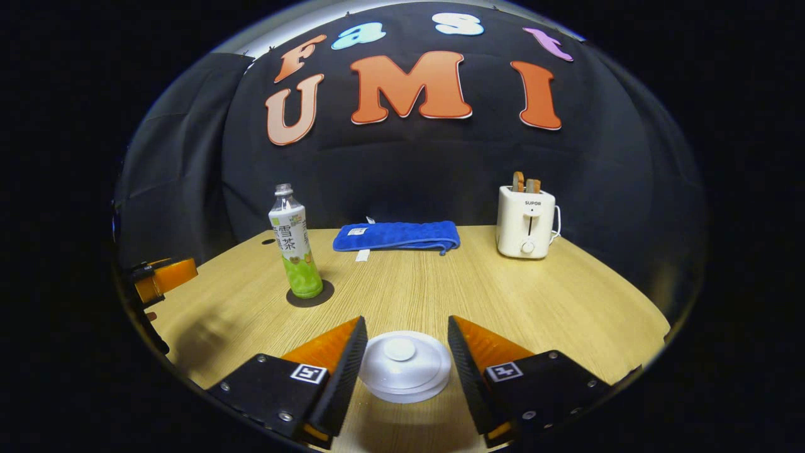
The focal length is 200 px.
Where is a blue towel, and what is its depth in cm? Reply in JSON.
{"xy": [398, 234], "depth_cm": 58.2}
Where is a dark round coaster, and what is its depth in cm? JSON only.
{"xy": [300, 302], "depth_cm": 31.3}
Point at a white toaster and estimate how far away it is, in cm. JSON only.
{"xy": [524, 208], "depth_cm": 39.4}
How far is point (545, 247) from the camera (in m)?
0.400
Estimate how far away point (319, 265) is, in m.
0.466
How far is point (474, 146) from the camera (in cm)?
57.1
